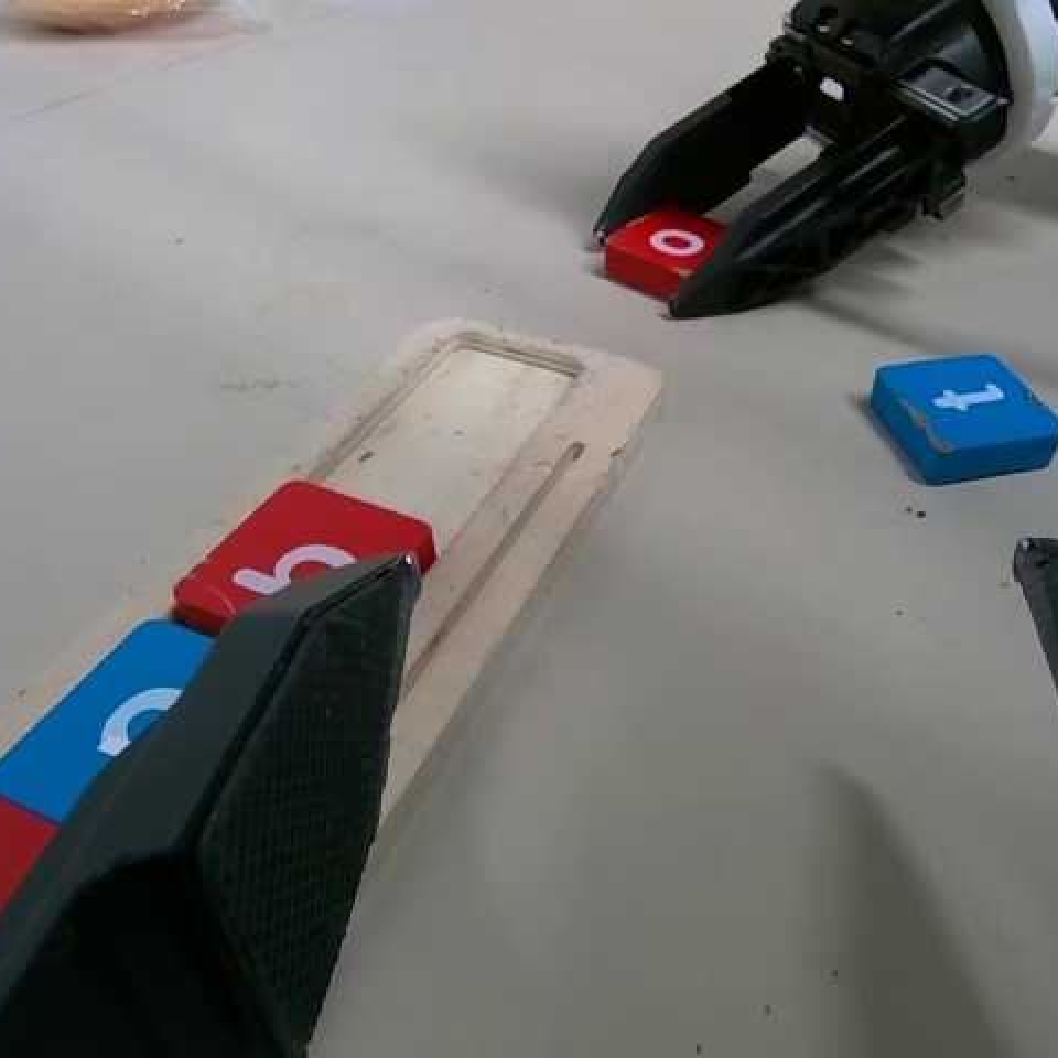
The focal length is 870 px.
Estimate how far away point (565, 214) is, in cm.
25.5
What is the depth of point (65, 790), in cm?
10.7
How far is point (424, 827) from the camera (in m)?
0.115
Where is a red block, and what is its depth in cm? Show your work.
Pixel: (307, 530)
Edge pixels: (179, 579), (403, 513)
Apparent size = √((403 − 179)² + (579 − 513)²) = 234 px
Real size ≈ 3.6 cm
Depth = focal length × real size ÷ apparent size = 870 × 3.6 ÷ 234 = 13.4 cm
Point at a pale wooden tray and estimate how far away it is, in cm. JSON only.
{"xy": [494, 435], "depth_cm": 17.6}
